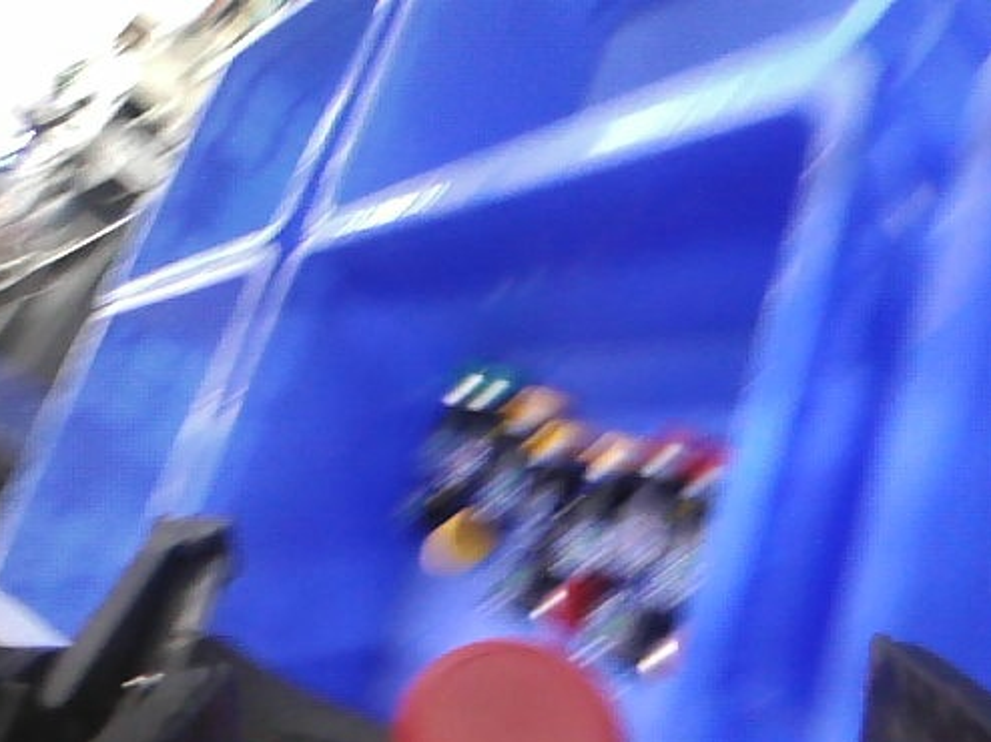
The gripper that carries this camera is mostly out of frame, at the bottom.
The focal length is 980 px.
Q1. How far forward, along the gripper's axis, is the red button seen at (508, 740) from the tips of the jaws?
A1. The red button seen at (508, 740) is 30mm ahead.

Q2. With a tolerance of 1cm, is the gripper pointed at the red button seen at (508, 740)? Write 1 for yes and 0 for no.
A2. 0

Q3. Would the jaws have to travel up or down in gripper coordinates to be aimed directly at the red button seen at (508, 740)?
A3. It's down.

